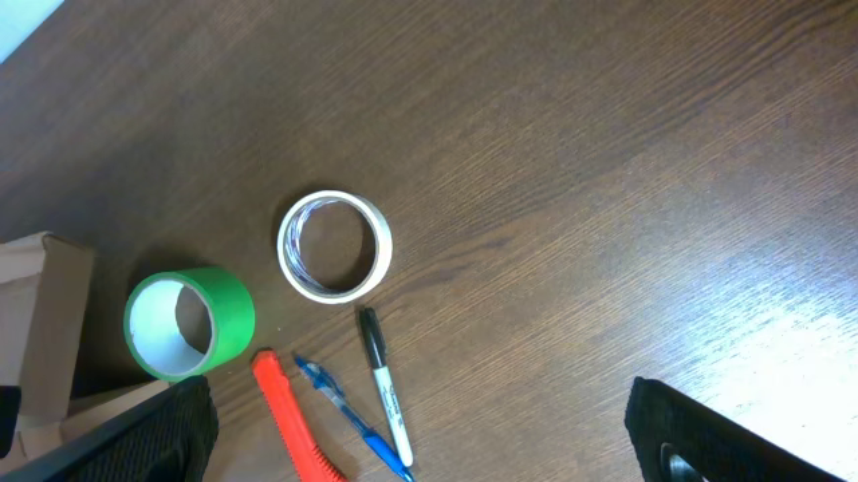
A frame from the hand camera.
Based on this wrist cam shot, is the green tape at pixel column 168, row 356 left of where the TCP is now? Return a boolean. true
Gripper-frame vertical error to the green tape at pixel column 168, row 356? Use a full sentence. The up/down move of the end effector in its own frame that lines it up with the green tape at pixel column 168, row 356 is 17.5 centimeters down.
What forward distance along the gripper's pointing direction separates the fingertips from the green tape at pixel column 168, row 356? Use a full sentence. Measured along the approach axis, the fingertips are short of the green tape at pixel column 168, row 356 by 22.3 centimeters.
